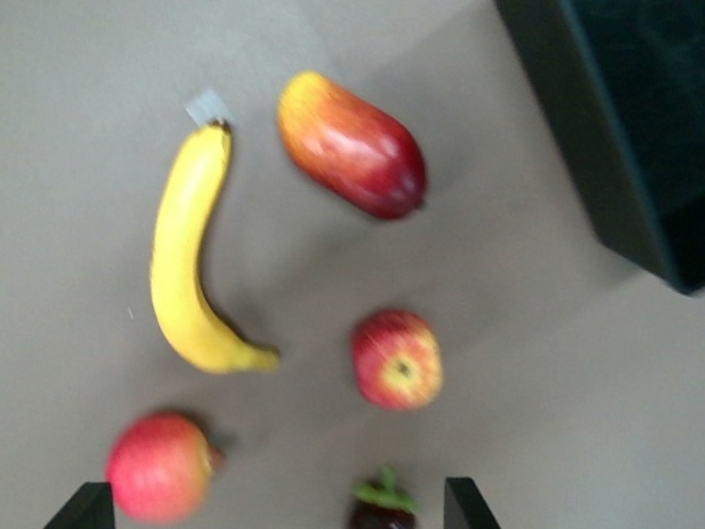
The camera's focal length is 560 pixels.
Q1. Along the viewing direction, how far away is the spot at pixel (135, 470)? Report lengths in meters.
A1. about 0.384 meters

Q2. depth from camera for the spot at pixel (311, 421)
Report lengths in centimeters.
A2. about 46.6 centimeters

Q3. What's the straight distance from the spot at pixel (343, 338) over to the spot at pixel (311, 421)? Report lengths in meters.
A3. about 0.078 meters

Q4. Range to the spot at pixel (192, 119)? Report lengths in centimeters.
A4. about 39.2 centimeters

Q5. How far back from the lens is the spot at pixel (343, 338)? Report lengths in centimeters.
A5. about 45.2 centimeters

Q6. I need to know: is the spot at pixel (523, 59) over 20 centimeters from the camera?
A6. yes

